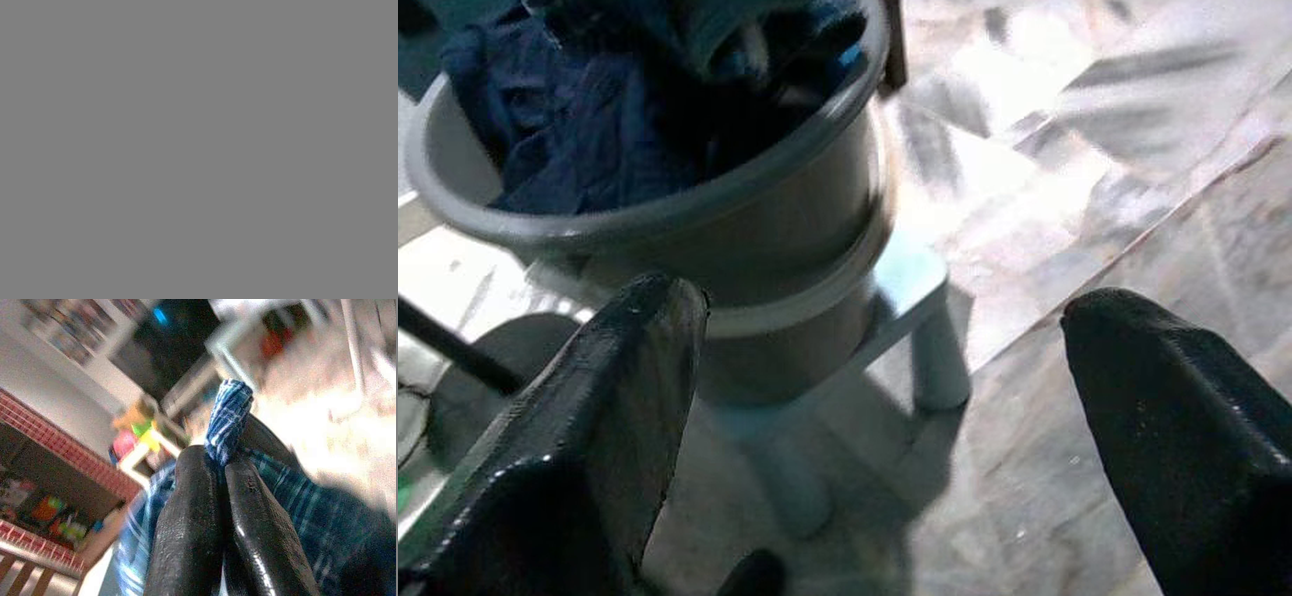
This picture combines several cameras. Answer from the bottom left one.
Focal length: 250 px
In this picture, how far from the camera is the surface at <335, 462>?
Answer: 98.4 centimetres
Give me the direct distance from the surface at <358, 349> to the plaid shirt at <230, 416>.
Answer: 88.9 centimetres
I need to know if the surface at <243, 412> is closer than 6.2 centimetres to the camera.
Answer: no
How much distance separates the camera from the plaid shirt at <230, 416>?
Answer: 8.7 centimetres
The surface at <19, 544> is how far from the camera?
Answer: 98.9 centimetres
